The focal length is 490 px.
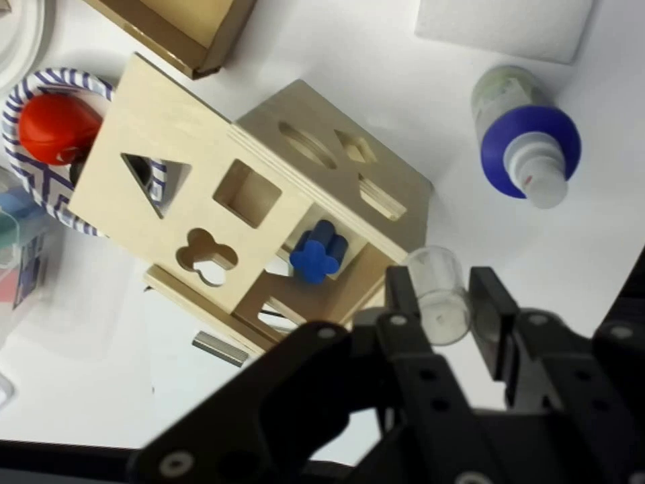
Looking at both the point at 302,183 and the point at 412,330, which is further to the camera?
the point at 302,183

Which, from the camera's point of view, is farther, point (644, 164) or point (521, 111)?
point (644, 164)

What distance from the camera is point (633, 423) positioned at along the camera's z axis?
0.267 ft

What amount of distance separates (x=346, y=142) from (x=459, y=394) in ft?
1.038

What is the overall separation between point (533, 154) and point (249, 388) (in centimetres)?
18.6

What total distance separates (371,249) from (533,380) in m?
0.332

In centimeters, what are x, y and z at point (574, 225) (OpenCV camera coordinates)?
(21.4, -1.4, 40.9)

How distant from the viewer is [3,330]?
1.726 feet

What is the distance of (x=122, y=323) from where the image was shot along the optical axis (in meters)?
0.576

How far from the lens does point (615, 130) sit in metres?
0.367

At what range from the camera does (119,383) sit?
2.064 ft

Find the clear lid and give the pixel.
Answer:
(441, 296)

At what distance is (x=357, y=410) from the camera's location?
0.406 feet

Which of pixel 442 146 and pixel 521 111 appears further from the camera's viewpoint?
pixel 442 146

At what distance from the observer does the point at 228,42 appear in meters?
0.383

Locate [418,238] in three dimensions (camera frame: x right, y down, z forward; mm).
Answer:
(63, -2, 321)

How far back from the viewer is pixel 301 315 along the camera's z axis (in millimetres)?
406

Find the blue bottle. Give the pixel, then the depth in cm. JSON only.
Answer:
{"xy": [511, 124], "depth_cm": 25.1}

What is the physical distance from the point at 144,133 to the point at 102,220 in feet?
0.251
